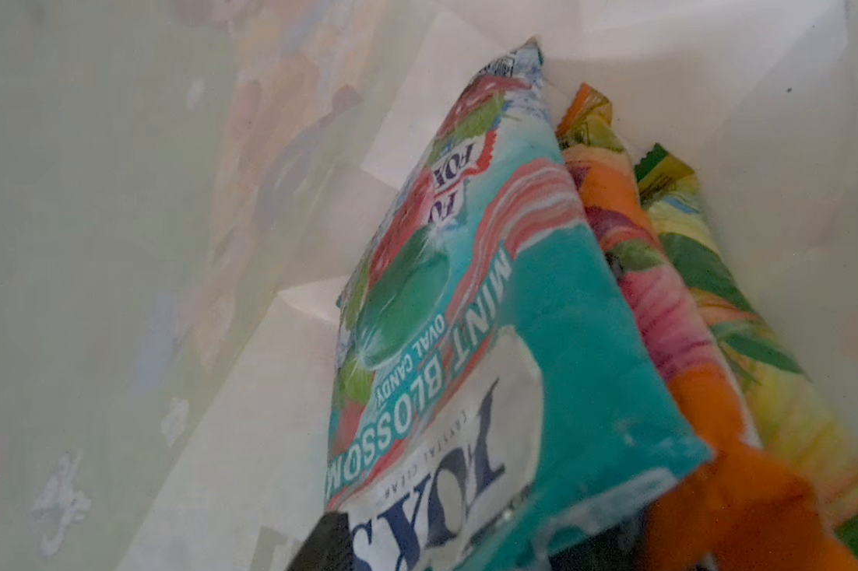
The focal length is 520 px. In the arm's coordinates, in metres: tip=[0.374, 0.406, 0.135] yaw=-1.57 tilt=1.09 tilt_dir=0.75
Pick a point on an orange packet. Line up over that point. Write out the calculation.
Orange packet: at (729, 515)
Where the gripper would land: (448, 542)
Gap right in the picture ≈ 0.041 m
Gap up in the picture ≈ 0.008 m
Picture right, in the arm's axes = (cos(yaw), sin(yaw)) = (cos(-1.57), sin(-1.57)) = (0.001, -1.000)
Picture up, in the arm's axes = (-sin(yaw), cos(yaw)) = (1.000, 0.001)
Move = gap right × picture right + gap up × picture up = 0.041 × (0.001, -1.000) + 0.008 × (1.000, 0.001) = (0.008, -0.041) m
Goal = tip + move = (0.374, 0.406) + (0.008, -0.041) = (0.382, 0.365) m
Distance to move = √(0.008² + (-0.041)²) = 0.042 m
Lined up before the move (within 0.02 m)? 0.042 ≥ 0.02, so no
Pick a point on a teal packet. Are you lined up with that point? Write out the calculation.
Teal packet: at (479, 369)
Where the gripper would land: (448, 542)
Gap right in the picture ≈ 0.006 m
Gap up in the picture ≈ 0.028 m
Picture right, in the arm's axes = (cos(yaw), sin(yaw)) = (cos(-1.57), sin(-1.57)) = (0.001, -1.000)
Picture up, in the arm's axes = (-sin(yaw), cos(yaw)) = (1.000, 0.001)
Move = gap right × picture right + gap up × picture up = 0.006 × (0.001, -1.000) + 0.028 × (1.000, 0.001) = (0.028, -0.006) m
Goal = tip + move = (0.374, 0.406) + (0.028, -0.006) = (0.402, 0.400) m
Distance to move = √(0.028² + (-0.006)²) = 0.029 m
Lined up (within 0.02 m)? 0.029 ≥ 0.02, so no
